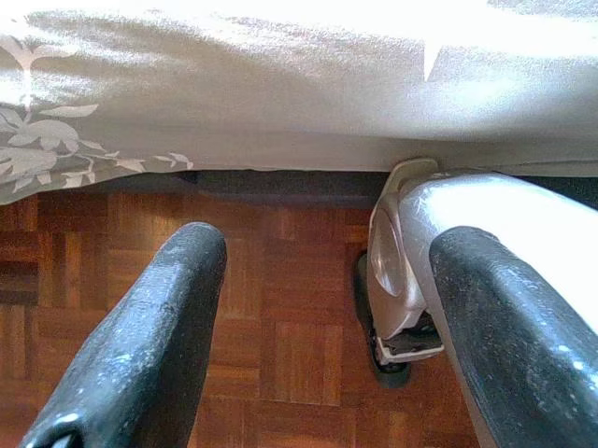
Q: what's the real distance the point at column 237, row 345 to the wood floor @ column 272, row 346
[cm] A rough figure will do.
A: 6 cm
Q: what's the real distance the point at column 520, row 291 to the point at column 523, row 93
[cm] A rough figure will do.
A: 13 cm
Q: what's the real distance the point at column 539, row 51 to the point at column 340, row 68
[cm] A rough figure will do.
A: 8 cm
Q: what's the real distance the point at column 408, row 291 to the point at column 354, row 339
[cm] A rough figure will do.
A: 43 cm
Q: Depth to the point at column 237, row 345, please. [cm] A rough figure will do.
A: 67 cm
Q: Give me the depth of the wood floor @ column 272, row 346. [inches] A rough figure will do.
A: 26 in
